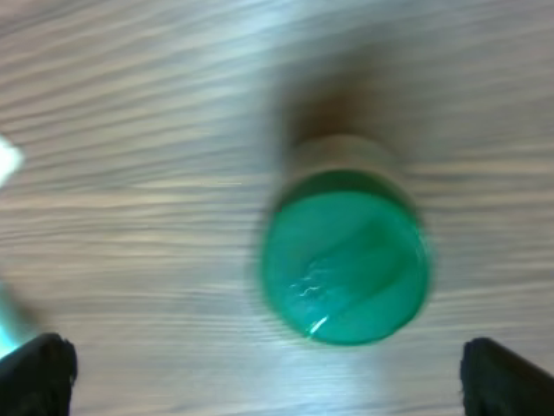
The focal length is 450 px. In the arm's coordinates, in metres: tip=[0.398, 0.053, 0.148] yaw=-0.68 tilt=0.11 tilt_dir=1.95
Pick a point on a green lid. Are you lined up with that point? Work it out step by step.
Green lid: pixel (345, 267)
Going straight down, the gripper lands at: (298, 219)
Error right in the image ≈ 0.017 m
Error up in the image ≈ -0.017 m
Image right, in the arm's axes = (cos(yaw), sin(yaw)) = (cos(-0.68), sin(-0.68)) = (0.778, -0.629)
Image up, in the arm's axes = (-sin(yaw), cos(yaw)) = (0.629, 0.778)
Move = error right * image right + error up * image up = 0.017 * (0.778, -0.629) + (-0.017) * (0.629, 0.778) = (0.003, -0.024) m
Goal = tip + move = (0.398, 0.053) + (0.003, -0.024) = (0.401, 0.029) m
Length of the move = sqrt(0.003^2 + (-0.024)^2) = 0.024 m
Lined up (within 0.02 m)? 0.024 >= 0.02, so no
